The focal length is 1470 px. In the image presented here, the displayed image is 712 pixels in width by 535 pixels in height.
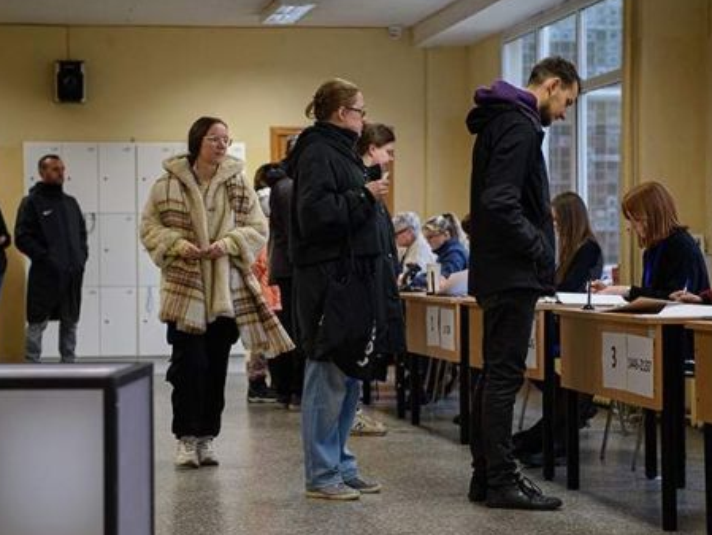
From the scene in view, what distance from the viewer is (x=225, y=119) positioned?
1268 cm

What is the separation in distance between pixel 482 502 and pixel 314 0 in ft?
22.1

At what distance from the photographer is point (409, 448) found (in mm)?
6708

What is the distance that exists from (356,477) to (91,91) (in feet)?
25.3

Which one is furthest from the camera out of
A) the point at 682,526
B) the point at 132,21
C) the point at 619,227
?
the point at 132,21

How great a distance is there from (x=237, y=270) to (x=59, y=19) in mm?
6888

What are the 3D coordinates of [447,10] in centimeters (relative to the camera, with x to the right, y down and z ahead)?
(73, -204, 1167)

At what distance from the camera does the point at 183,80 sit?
1261 cm

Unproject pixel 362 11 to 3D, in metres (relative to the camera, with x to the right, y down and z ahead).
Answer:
(0.05, -2.07, 11.90)

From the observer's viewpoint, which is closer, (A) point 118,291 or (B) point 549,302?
(B) point 549,302

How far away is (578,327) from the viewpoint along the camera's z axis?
5395 millimetres

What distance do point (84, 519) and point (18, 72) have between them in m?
10.9

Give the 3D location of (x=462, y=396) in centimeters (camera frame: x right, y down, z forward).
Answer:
(49, 60, 684)

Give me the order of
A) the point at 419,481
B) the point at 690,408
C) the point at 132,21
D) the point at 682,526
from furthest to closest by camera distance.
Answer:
1. the point at 132,21
2. the point at 690,408
3. the point at 419,481
4. the point at 682,526

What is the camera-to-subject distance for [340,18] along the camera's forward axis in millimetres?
12248

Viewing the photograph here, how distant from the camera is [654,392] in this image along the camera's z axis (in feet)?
15.3

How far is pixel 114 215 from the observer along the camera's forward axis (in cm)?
1249

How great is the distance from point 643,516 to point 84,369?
3.37m

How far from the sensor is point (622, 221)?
359 inches

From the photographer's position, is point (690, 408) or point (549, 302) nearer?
point (549, 302)

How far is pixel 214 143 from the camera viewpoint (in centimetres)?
582

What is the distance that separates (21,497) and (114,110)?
10.9 meters
